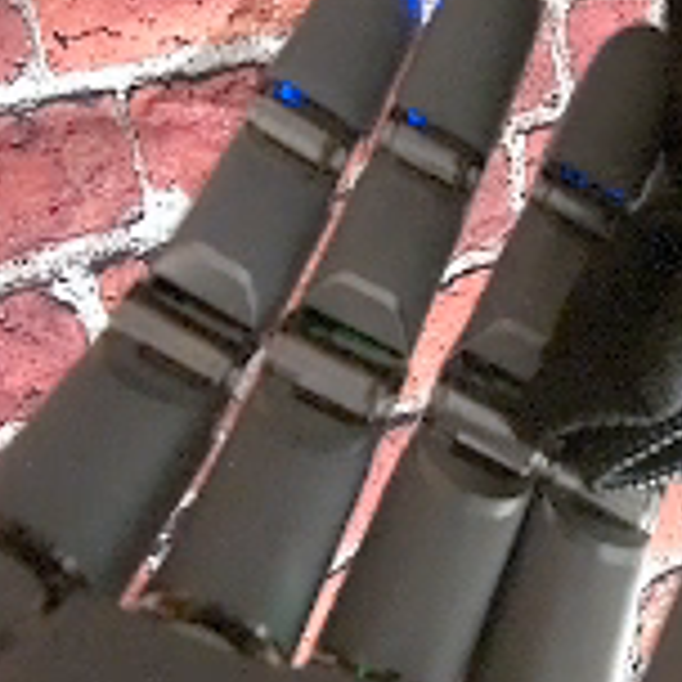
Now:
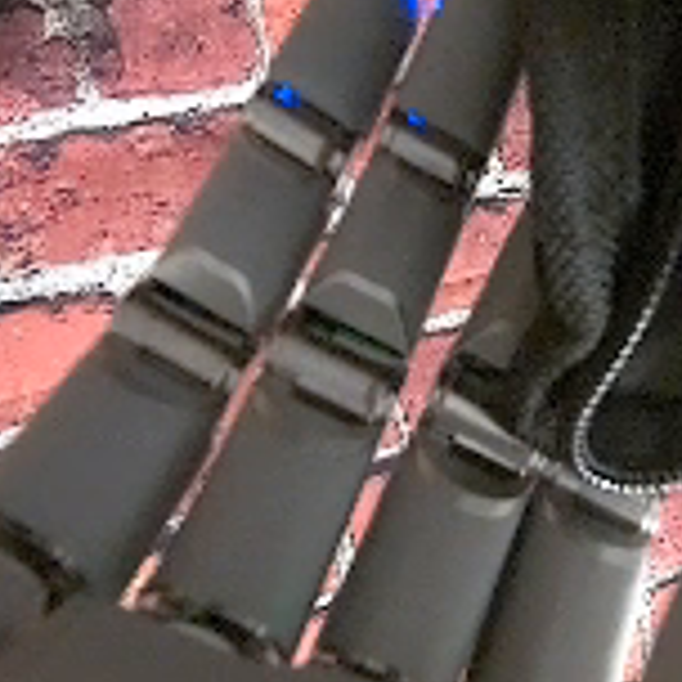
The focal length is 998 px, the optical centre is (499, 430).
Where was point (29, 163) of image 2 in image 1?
out of view
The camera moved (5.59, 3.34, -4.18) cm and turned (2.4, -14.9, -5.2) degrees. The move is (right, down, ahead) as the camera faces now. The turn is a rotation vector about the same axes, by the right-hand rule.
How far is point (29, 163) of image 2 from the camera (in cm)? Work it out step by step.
Match in image 1: out of view, so can't triangulate
Estimated depth: about 49.1 cm
